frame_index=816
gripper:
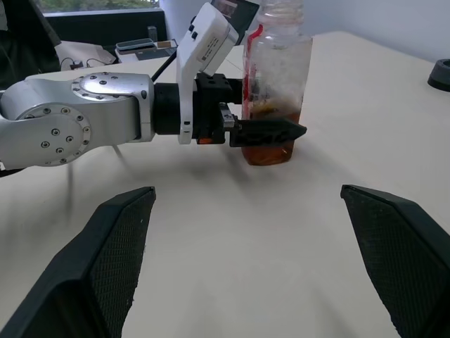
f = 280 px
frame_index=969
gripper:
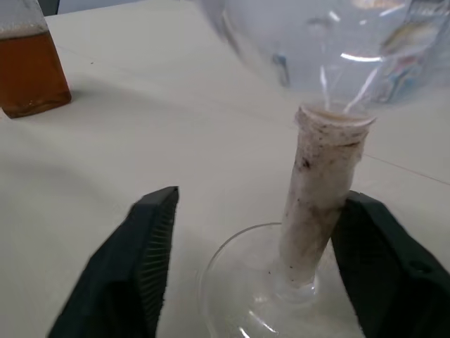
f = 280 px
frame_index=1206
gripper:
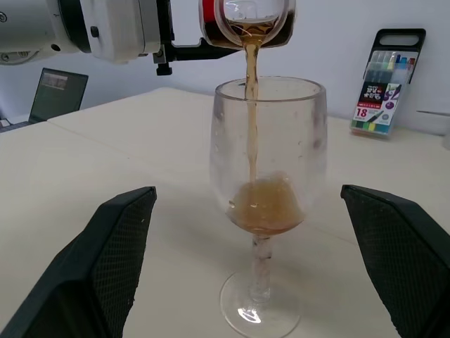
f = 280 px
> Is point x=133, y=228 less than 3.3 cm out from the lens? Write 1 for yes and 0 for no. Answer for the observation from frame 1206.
0
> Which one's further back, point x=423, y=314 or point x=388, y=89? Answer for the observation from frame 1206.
point x=388, y=89
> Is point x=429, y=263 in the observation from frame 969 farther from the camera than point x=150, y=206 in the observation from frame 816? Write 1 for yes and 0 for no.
0
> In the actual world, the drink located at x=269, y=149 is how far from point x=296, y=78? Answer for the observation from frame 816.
7.7 cm
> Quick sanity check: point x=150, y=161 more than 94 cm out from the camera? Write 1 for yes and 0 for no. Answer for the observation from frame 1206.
0
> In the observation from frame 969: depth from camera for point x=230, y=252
12.1 cm
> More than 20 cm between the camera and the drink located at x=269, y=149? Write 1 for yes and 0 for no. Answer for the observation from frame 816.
1
